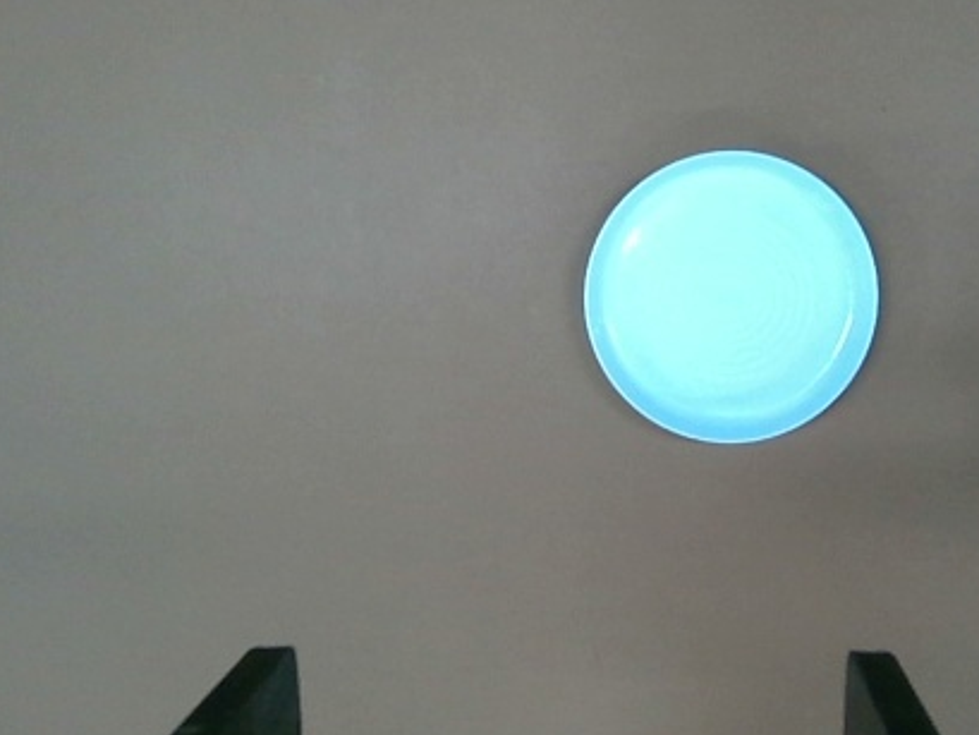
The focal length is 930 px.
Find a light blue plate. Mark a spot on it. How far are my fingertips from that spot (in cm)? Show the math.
Where the fingertips would meet: pixel (571, 703), depth ≈ 16.4 cm
Light blue plate: pixel (731, 276), depth ≈ 60.0 cm
Ahead = object depth − fingertip depth = 60.0 − 16.4 = 43.6 cm
Right of the fingertips ≈ 7.6 cm
Down from the fingertips ≈ -11.1 cm
Total distance = √(ahead² + right² + down²) = √(43.6² + 7.6² + (-11.1)²) = 45.6 cm
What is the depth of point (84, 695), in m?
0.67
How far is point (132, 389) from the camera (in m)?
0.64
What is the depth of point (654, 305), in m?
0.60
